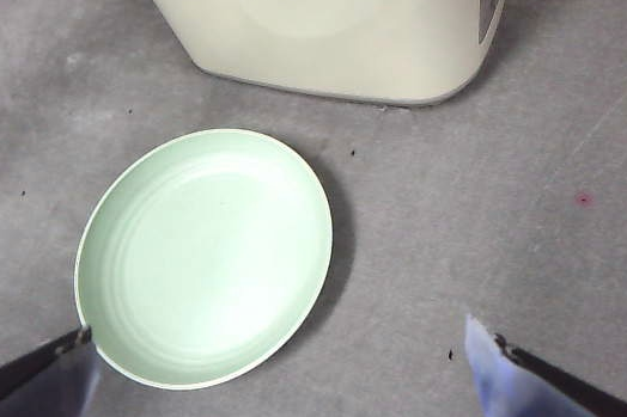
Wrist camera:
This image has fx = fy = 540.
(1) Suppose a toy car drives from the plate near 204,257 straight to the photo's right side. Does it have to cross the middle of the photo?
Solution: Yes
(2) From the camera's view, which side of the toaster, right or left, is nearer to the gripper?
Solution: Left
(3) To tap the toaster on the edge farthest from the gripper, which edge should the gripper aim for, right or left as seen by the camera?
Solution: Right
